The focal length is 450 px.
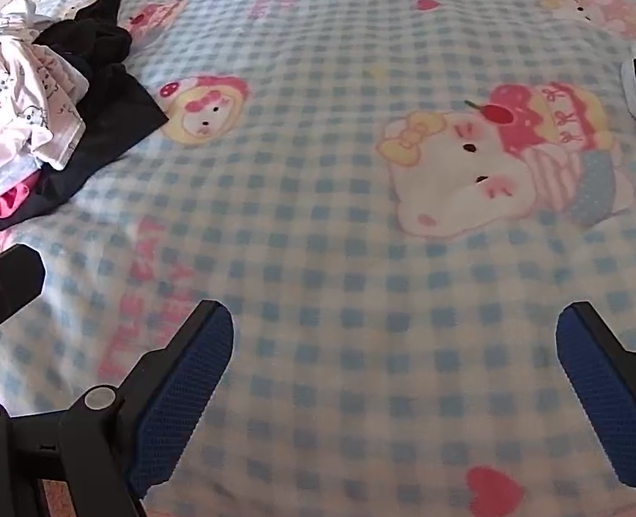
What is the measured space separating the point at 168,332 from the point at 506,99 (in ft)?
1.222

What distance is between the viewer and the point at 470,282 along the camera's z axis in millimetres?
286

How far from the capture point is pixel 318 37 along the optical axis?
0.524 metres

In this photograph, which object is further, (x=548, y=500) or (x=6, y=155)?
(x=6, y=155)

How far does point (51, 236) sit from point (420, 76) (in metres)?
0.410

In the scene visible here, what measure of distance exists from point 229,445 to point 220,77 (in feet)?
1.383

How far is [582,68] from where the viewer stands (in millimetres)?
398

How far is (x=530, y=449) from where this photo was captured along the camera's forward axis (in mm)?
225

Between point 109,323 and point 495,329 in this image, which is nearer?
point 495,329

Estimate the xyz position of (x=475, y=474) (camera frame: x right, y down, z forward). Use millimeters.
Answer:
(85, 130, 230)

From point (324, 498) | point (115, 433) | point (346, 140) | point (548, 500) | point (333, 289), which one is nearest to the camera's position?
point (115, 433)

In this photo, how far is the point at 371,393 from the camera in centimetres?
27.2

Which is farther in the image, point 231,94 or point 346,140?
point 231,94

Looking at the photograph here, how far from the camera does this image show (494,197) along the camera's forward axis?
328 mm

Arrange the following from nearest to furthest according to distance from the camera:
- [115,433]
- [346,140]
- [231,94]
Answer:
[115,433] → [346,140] → [231,94]

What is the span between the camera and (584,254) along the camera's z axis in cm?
27.3

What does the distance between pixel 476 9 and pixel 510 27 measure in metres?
0.066

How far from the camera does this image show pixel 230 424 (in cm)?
28.0

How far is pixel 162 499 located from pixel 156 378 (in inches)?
9.57

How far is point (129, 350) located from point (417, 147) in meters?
0.293

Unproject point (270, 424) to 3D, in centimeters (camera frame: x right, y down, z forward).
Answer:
(-3.3, 10.7, 27.5)

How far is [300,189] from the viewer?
37.3cm

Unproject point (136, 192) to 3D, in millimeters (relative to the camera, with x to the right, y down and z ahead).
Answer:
(-178, -57, 410)
